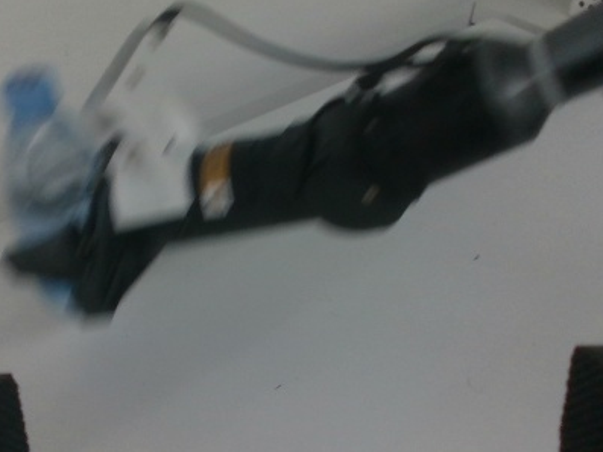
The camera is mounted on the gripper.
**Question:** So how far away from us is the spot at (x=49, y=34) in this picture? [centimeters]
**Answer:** Roughly 60.6 centimeters

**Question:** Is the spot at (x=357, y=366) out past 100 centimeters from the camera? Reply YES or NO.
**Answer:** NO

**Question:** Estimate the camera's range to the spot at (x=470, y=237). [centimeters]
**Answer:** Roughly 63.1 centimeters

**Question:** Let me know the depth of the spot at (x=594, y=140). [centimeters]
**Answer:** Roughly 75.9 centimeters

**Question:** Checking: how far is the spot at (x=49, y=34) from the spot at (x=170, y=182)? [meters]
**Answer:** Roughly 0.299 meters

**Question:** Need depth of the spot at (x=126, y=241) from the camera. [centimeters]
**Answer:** Roughly 41.1 centimeters

